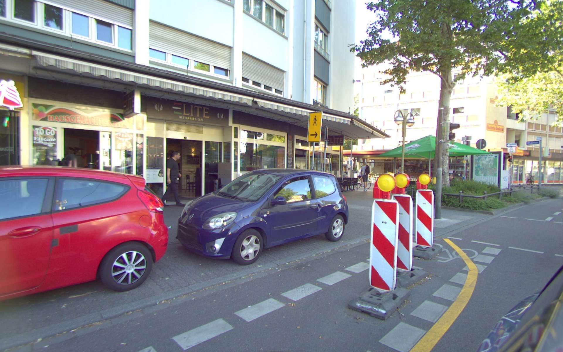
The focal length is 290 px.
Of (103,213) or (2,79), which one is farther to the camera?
(2,79)

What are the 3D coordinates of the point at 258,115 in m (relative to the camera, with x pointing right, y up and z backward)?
(-0.80, 2.33, -12.27)

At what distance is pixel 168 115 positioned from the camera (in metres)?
9.53

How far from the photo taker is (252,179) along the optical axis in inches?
219

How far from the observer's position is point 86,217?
3228 millimetres

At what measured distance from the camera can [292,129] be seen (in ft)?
47.1

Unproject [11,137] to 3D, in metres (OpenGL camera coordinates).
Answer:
(-7.59, 0.97, -8.29)

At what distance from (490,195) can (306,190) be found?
30.1ft

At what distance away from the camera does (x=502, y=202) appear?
1115cm

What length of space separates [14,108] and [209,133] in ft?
18.6

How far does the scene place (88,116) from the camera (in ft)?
26.5

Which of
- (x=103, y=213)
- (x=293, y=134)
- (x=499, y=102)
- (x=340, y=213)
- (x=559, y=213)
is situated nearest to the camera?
(x=103, y=213)

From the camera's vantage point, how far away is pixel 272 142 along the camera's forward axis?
1308cm

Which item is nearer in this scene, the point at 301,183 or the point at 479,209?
the point at 301,183

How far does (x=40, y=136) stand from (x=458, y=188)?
1449 cm

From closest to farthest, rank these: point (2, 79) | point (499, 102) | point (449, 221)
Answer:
1. point (2, 79)
2. point (449, 221)
3. point (499, 102)

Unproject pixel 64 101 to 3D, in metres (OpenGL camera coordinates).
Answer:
(-5.67, 1.80, -7.72)

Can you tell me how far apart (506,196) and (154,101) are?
15.2 m

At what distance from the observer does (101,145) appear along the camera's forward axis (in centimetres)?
840

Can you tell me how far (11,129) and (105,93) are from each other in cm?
281

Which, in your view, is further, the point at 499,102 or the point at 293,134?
the point at 499,102

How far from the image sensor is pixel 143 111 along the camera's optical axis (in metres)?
9.07

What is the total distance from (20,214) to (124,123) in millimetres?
6303
